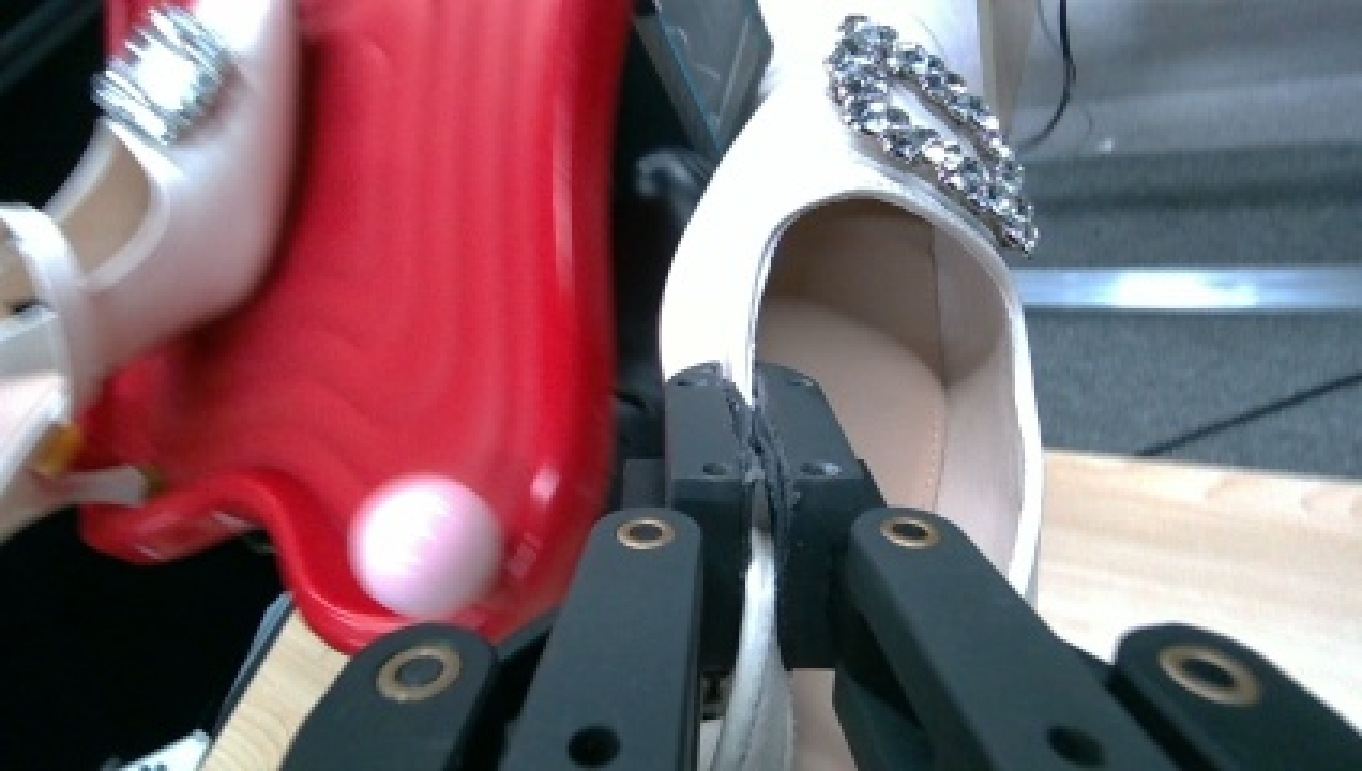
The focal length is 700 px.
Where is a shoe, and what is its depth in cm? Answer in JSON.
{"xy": [139, 255], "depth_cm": 21.9}
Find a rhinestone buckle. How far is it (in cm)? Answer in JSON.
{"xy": [159, 85], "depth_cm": 22.2}
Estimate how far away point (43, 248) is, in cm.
20.6
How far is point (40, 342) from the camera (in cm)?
21.3
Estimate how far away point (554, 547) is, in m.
0.174
